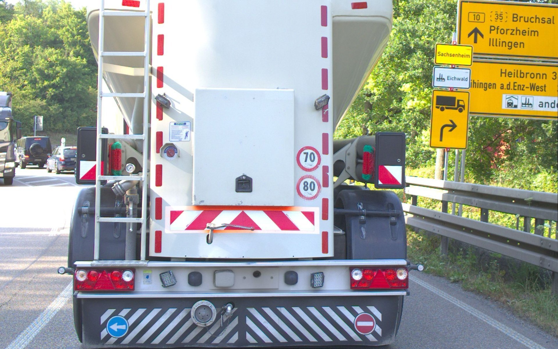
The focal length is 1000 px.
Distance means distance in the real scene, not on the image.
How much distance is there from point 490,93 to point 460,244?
15.2ft

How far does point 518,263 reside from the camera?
36.5 ft

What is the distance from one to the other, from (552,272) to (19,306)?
17.3 feet

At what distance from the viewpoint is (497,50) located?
1758cm

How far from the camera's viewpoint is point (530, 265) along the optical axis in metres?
10.5

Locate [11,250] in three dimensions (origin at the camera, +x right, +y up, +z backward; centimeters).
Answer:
(-405, -121, -1520)

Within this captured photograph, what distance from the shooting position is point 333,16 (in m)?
7.51

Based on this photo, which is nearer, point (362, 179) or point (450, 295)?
point (362, 179)

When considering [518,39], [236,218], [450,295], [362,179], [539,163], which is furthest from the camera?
[539,163]

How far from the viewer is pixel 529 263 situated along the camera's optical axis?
10.3 m

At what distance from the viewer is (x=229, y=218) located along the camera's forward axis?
710cm

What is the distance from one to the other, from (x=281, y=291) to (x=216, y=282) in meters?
0.48

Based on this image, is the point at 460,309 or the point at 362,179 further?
the point at 460,309

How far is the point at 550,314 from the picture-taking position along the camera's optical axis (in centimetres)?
923

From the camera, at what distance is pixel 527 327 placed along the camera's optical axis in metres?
9.06

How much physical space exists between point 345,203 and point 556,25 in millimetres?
11061

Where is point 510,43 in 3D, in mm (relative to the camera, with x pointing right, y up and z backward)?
(4118, 2235, -17596)

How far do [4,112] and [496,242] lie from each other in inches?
1256

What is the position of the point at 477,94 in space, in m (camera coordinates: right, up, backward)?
(3.09, 1.17, -15.33)

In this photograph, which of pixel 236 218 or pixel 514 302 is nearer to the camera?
pixel 236 218

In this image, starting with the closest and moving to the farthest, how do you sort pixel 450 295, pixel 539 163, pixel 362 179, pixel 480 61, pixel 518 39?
1. pixel 362 179
2. pixel 450 295
3. pixel 480 61
4. pixel 518 39
5. pixel 539 163

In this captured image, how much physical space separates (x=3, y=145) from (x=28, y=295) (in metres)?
30.9

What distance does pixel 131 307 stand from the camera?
7.10 meters
